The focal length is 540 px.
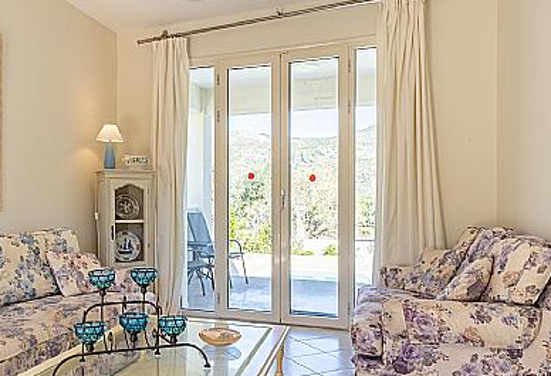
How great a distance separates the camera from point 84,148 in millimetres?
4565

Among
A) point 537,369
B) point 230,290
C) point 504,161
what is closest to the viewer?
point 537,369

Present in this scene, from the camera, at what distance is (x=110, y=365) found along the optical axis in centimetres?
189

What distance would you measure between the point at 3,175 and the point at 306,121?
8.25 feet

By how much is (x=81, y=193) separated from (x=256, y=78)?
185 cm

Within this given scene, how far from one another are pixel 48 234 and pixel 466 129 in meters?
3.21

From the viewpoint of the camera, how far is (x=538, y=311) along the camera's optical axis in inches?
105

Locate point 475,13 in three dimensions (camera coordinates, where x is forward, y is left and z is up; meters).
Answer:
(4.43, -1.46, 1.30)

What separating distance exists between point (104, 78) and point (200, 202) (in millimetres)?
1466

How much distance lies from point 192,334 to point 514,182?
2491 mm

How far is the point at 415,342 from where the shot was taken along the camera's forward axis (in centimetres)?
273

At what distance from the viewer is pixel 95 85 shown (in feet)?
15.7

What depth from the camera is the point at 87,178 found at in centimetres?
459

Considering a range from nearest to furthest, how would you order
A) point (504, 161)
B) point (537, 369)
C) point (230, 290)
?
point (537, 369) < point (504, 161) < point (230, 290)

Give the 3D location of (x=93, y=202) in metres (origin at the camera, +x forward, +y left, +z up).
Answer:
(4.68, 1.64, -0.12)

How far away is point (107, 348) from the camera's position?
6.87 feet

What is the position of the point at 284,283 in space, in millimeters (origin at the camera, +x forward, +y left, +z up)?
(4784, -69, -839)

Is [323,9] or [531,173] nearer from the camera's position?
[531,173]

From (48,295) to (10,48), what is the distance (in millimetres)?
1772

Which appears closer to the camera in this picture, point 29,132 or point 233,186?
point 29,132

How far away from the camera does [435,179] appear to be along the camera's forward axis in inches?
170

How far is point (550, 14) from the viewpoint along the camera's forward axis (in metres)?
3.16
